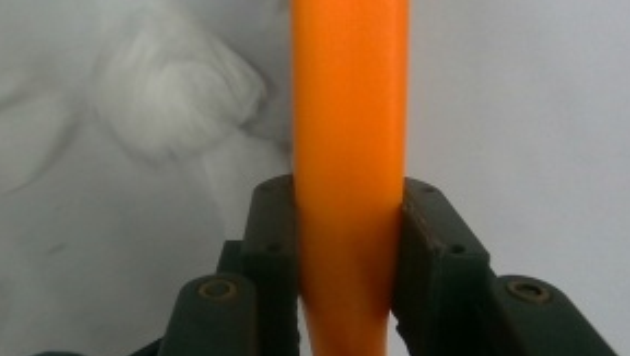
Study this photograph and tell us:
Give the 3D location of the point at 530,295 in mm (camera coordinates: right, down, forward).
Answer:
(32, 17, 71)

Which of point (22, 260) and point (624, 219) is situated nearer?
point (22, 260)

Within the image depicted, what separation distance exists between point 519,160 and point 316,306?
4.45 inches

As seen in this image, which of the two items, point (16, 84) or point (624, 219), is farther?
point (624, 219)

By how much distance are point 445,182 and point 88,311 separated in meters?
0.127

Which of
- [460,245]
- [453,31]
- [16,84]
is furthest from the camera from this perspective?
[453,31]

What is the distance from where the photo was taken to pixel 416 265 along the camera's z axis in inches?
3.28

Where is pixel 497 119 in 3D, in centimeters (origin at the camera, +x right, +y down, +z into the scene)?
(6.5, -2.1, 17.2)

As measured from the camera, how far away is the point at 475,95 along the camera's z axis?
0.558 feet

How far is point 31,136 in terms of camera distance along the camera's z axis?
0.467ft

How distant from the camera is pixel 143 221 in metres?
0.150

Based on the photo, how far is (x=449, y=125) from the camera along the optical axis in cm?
16.9

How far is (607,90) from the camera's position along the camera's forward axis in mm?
180

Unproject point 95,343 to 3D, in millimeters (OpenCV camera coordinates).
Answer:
(-70, 53, 149)

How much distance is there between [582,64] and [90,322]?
0.635ft

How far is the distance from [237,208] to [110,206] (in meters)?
0.040

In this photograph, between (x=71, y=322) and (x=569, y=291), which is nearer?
(x=71, y=322)

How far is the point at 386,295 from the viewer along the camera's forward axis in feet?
0.313

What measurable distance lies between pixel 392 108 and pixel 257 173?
0.078 m

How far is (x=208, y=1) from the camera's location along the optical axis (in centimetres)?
15.2

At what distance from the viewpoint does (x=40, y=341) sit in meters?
0.146

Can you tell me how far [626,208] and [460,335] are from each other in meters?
0.143

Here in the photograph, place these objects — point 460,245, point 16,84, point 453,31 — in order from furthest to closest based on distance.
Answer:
point 453,31, point 16,84, point 460,245
